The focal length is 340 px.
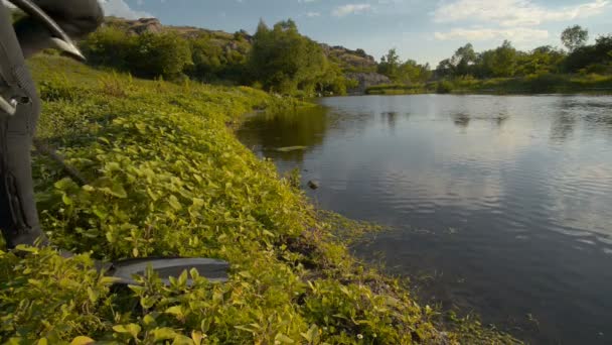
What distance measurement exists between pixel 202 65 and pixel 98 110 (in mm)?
45118

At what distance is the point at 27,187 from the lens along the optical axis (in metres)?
2.40

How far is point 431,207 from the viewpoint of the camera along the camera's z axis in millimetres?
8109

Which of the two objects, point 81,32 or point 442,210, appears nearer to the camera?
point 81,32

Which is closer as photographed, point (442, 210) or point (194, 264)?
point (194, 264)

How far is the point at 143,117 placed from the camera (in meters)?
8.11

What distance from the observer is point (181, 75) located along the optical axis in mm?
39656

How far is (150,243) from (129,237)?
0.27 metres

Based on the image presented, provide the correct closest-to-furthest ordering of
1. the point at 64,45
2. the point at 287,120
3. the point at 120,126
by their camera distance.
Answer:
the point at 64,45 < the point at 120,126 < the point at 287,120

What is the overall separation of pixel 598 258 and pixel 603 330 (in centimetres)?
209

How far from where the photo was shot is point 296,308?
3432mm

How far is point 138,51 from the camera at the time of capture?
127 ft

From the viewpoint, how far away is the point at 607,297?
4.80 m

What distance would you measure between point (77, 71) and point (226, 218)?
99.5ft

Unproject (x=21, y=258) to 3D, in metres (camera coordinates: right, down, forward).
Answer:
(-1.98, 0.60, 2.39)

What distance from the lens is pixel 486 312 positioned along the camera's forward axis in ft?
14.6

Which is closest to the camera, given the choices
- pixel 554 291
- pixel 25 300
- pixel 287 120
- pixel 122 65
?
pixel 25 300

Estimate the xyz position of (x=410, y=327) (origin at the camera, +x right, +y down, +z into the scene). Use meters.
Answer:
(1.10, 1.63, 3.62)

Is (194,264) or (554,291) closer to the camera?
(194,264)

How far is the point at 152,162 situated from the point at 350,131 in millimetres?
16834

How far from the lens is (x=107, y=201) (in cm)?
380

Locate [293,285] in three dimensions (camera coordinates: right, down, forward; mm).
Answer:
(-127, 1141, 3459)

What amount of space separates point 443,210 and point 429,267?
110 inches
